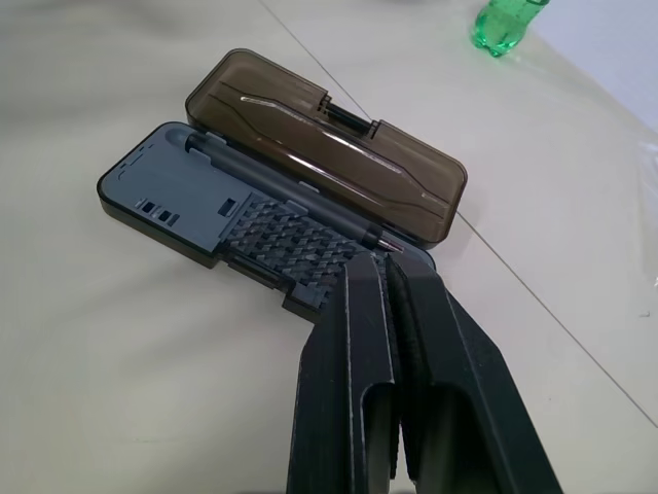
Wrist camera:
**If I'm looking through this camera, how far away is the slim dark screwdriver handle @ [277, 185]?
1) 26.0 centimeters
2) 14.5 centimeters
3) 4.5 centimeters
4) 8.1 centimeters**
1) 26.0 centimeters

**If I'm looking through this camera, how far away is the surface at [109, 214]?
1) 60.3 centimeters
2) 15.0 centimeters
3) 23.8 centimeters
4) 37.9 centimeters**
3) 23.8 centimeters

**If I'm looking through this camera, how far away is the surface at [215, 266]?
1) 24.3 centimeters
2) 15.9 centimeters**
1) 24.3 centimeters

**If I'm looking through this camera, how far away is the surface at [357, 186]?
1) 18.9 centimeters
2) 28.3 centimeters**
2) 28.3 centimeters

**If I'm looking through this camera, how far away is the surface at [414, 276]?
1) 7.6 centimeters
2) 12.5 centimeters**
1) 7.6 centimeters

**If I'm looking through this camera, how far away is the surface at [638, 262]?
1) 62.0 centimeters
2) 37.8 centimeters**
2) 37.8 centimeters

